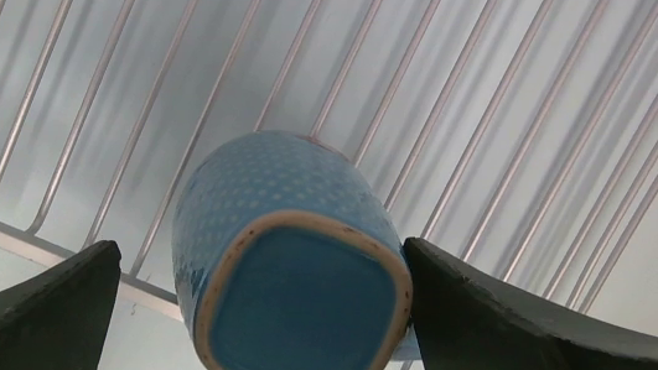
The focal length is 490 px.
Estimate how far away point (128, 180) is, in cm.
24.8
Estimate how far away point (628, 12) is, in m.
0.256
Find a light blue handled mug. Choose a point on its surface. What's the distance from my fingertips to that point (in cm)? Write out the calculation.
Where the fingertips would meet: pixel (259, 250), depth ≈ 14.9 cm
Light blue handled mug: pixel (295, 287), depth ≈ 11.2 cm
Ahead = object depth − fingertip depth = 11.2 − 14.9 = -3.7 cm
Right of the fingertips ≈ 0.9 cm
Down from the fingertips ≈ 0.4 cm
Straight-line distance = √(ahead² + right² + down²) = √((-3.7)² + 0.9² + 0.4²) = 3.8 cm
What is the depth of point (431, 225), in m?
0.265
